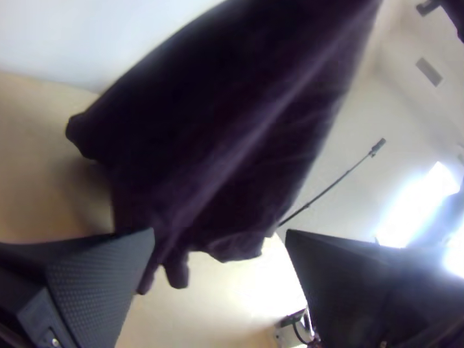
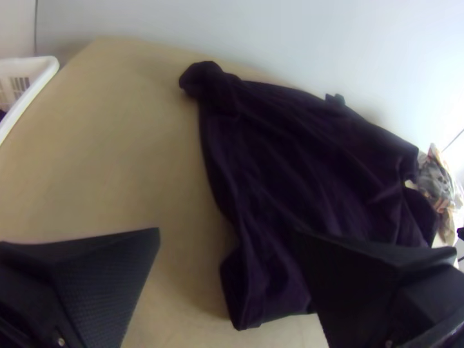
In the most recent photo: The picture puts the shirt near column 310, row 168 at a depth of 315 mm.
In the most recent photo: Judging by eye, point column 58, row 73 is 283 mm from the camera.
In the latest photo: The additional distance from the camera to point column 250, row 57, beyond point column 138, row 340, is 440 mm.
